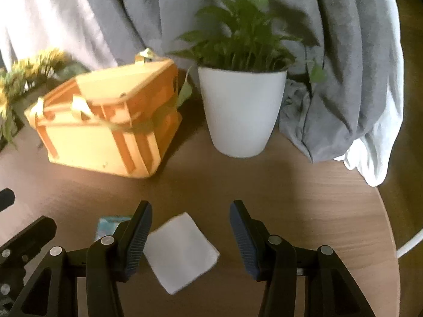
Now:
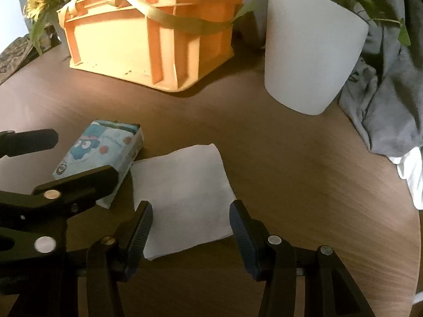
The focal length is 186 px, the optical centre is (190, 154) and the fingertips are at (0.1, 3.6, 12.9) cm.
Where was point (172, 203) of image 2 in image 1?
[170, 261]
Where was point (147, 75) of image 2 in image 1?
[121, 166]
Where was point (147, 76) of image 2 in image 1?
[121, 167]
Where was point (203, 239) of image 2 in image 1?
[196, 275]
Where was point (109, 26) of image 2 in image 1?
[78, 130]
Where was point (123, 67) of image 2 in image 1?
[99, 160]
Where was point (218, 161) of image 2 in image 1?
[194, 225]
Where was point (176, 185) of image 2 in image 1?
[170, 248]
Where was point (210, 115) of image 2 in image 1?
[178, 188]
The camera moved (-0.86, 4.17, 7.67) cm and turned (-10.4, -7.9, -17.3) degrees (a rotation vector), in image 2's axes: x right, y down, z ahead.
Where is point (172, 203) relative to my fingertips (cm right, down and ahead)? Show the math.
Match in image 1: (170, 261)
Lens distortion: too large to triangulate
Depth by eye ≈ 12.9 cm
Right of the camera = (x − centre x) × depth / focal length = (172 − 190) × 12.9 / 186 = -1.2 cm
Down from the camera = (y − centre y) × depth / focal length = (203 − 154) × 12.9 / 186 = 3.4 cm
From the fingertips = (right, down, depth) − fingertips = (-1.2, 3.4, 12.9) − (0.1, 3.6, 12.9) = (-1.3, -0.2, 0.0) cm
Would closing now pinch that exact spot? yes
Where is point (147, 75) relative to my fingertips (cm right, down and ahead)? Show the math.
Match in image 1: (121, 166)
Lens distortion: too large to triangulate
Depth by eye ≈ 22.8 cm
Right of the camera ≈ -5.8 cm
Down from the camera ≈ -10.7 cm
From the fingertips = (right, down, depth) − fingertips = (-5.8, -10.7, 22.8) − (0.1, 3.6, 12.9) = (-5.9, -14.3, 9.9) cm
Would closing now pinch that exact spot? no
